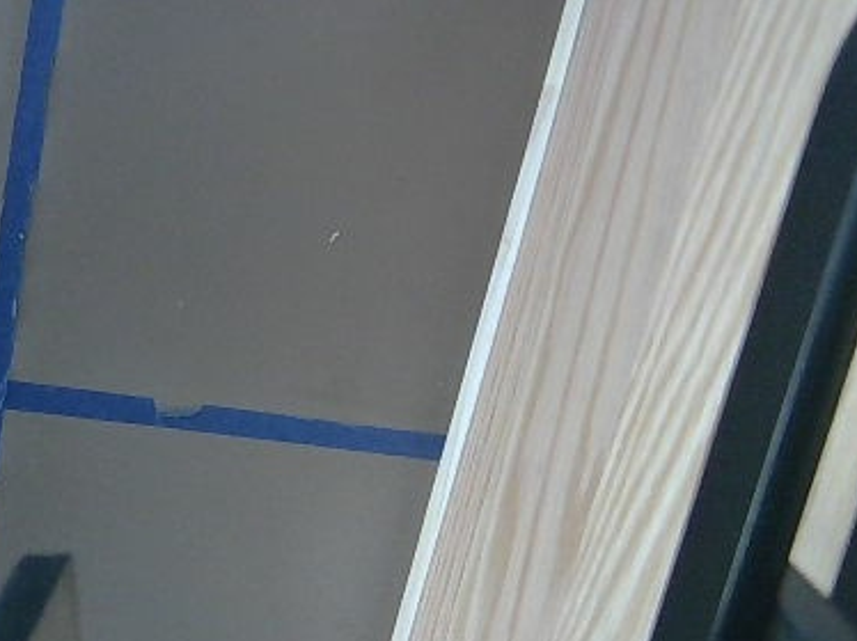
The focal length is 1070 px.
Specify the displacement of the fingertips to the handle located at (805, 351), resolved along the gripper's left-right, up-down and forward-back axes. In inches, please. Format: JSON Positive means right and down and forward. -> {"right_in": 1.7, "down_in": -1.7, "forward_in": -1.2}
